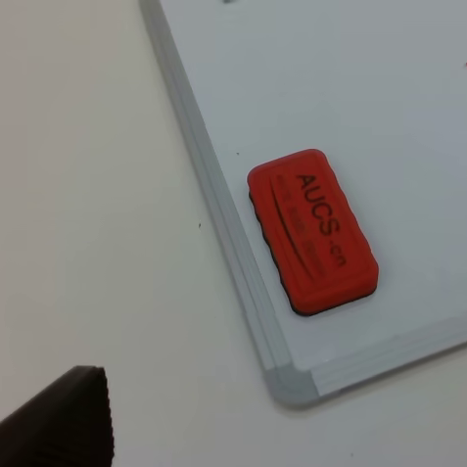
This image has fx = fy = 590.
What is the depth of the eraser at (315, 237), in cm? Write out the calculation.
Real span ≈ 10.5 cm
Edge pixels: (284, 156), (341, 303)
Apparent span = √((341 - 284)² + (303 - 156)²) = 158 px
Depth = focal length · real span / apparent span = 590 · 10.5 / 158 = 39.2 cm
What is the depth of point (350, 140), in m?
0.431
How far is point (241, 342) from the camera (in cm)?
35.4
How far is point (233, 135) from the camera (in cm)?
44.0
